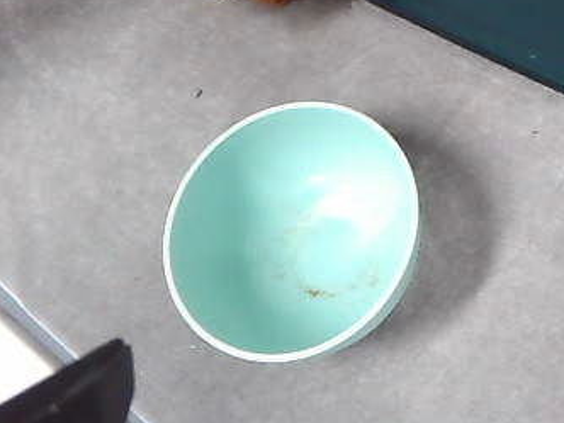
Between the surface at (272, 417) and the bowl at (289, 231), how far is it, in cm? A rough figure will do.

Just about 9 cm.

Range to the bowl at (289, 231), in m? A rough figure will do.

I'd say 0.40 m.

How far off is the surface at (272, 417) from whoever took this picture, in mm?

Somewhere near 373 mm.

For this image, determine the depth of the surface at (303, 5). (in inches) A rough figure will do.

Estimated at 18 in.

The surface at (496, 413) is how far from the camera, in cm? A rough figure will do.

I'd say 33 cm.

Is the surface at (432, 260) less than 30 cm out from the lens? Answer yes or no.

no

